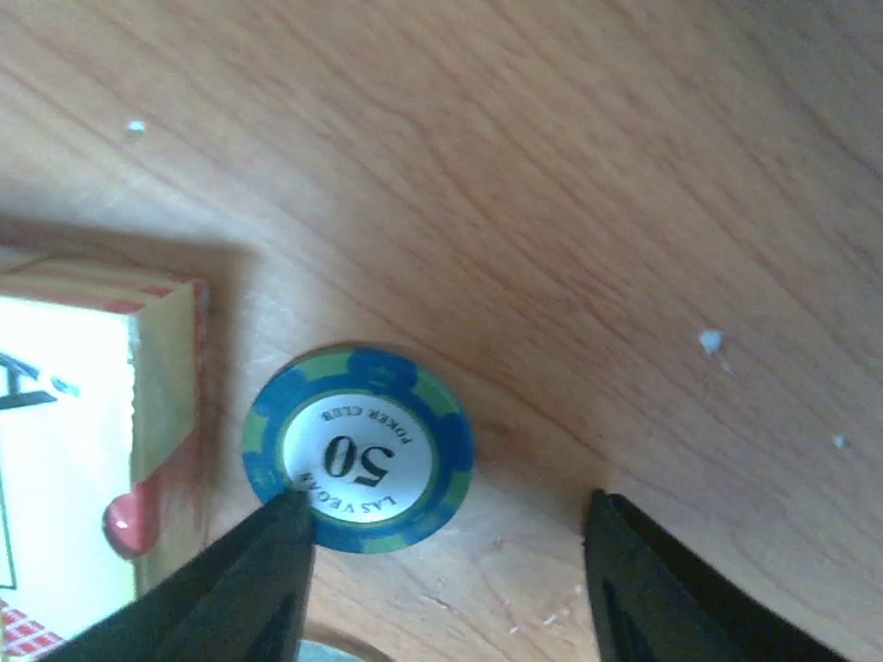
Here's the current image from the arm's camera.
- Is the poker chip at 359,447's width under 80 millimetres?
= Yes.
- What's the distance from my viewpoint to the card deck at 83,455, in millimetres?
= 73
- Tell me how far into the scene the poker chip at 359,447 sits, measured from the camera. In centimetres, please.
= 9
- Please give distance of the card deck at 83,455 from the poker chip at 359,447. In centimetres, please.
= 4
